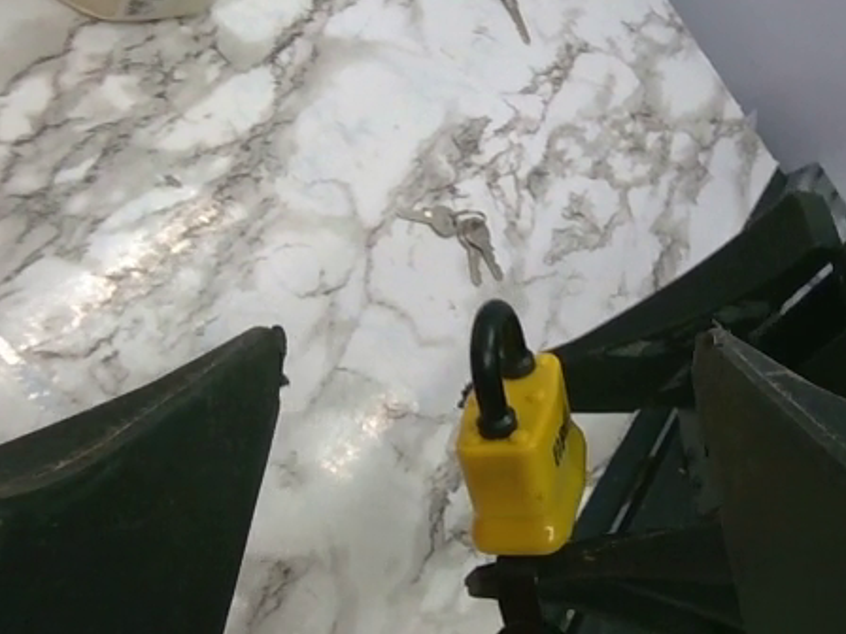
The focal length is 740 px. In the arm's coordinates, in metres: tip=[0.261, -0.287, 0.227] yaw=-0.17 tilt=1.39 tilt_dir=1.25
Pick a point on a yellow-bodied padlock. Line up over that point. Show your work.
Yellow-bodied padlock: pixel (520, 444)
Where the gripper would land: (177, 482)
Error right in the picture ≈ 0.033 m
Error up in the picture ≈ -0.010 m (as if seen from straight overhead; perspective puts the point's pixel above the landing spot)
Picture right, in the arm's axes = (cos(yaw), sin(yaw)) = (cos(-0.17), sin(-0.17)) = (0.986, -0.169)
Picture up, in the arm's axes = (-sin(yaw), cos(yaw)) = (0.169, 0.986)
Move = error right * picture right + error up * picture up = 0.033 * (0.986, -0.169) + (-0.010) * (0.169, 0.986) = (0.031, -0.015) m
Goal = tip + move = (0.261, -0.287) + (0.031, -0.015) = (0.292, -0.302) m
Length of the move = sqrt(0.031^2 + (-0.015)^2) = 0.034 m
Lined up before the move (within 0.02 m)? 0.034 >= 0.02, so no
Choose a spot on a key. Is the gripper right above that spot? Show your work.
Key: pixel (440, 217)
Where the gripper would land: (177, 482)
Error right in the picture ≈ 0.115 m
Error up in the picture ≈ 0.160 m
Picture right, in the arm's axes = (cos(yaw), sin(yaw)) = (cos(-0.17), sin(-0.17)) = (0.986, -0.169)
Picture up, in the arm's axes = (-sin(yaw), cos(yaw)) = (0.169, 0.986)
Move = error right * picture right + error up * picture up = 0.115 * (0.986, -0.169) + 0.160 * (0.169, 0.986) = (0.140, 0.138) m
Goal = tip + move = (0.261, -0.287) + (0.140, 0.138) = (0.401, -0.149) m
Length of the move = sqrt(0.140^2 + 0.138^2) = 0.197 m
Lined up (within 0.02 m)? 0.197 >= 0.02, so no
